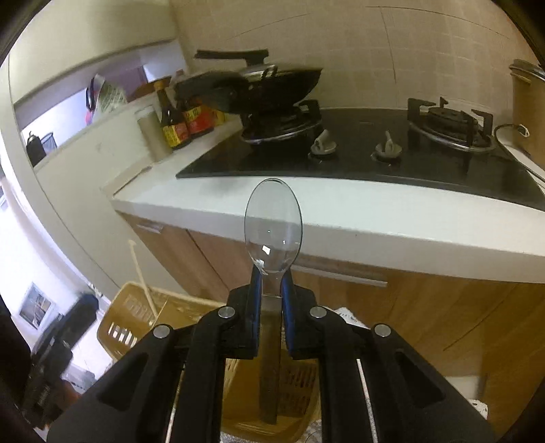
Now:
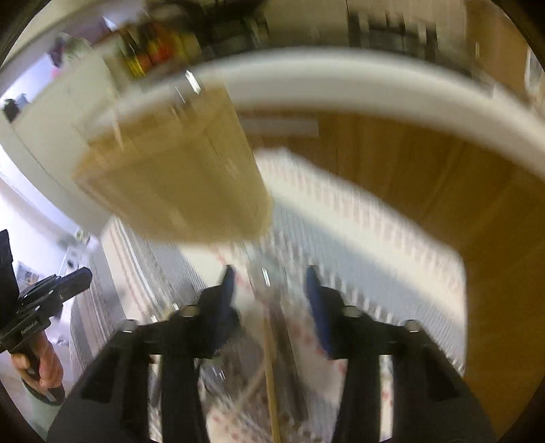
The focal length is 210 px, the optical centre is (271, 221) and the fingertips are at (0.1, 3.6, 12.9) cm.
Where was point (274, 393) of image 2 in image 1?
out of view
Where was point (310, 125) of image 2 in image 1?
[376, 277]
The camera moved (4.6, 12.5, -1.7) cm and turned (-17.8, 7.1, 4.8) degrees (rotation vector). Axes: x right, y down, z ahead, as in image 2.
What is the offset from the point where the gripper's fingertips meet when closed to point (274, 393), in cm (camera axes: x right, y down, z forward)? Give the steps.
In image 1: out of view, so can't triangulate
Depth by eye ≈ 13.7 cm
Right of the camera ≈ 0.3 cm
Down from the camera ≈ 14.9 cm
From the fingertips = (right, down, depth) - fingertips = (0.3, 14.9, 13.7) - (0.1, 3.6, 12.9) = (0.2, 11.3, 0.8) cm
Would the fingertips close on that exact spot? no
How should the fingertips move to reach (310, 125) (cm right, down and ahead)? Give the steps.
In image 1: (376, 277)
Lens distortion: too large to triangulate
Depth by eye ≈ 27.7 cm
Right of the camera ≈ 5.7 cm
Down from the camera ≈ -13.9 cm
From the fingertips = (right, down, depth) - fingertips = (5.7, -13.9, 27.7) - (0.1, 3.6, 12.9) = (5.6, -17.5, 14.8) cm
Would the fingertips close on that exact spot? no
